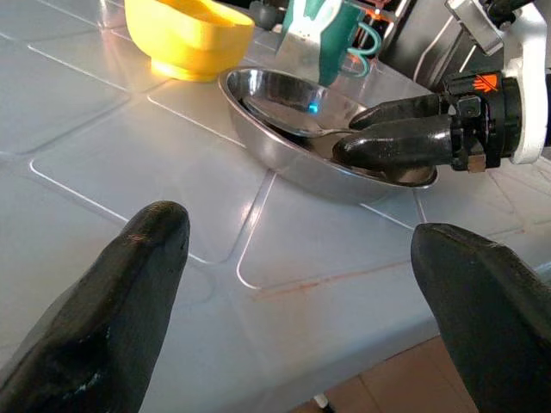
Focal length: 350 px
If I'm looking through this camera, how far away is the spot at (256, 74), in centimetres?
Roughly 27.3 cm.
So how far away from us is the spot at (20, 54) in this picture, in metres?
Roughly 0.245 m.
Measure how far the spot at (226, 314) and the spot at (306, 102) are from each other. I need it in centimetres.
Roughly 22.2 cm.
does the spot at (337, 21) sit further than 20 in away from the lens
No.
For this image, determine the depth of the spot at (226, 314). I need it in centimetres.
Roughly 12.7 cm.
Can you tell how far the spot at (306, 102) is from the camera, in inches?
Roughly 11.9 in.
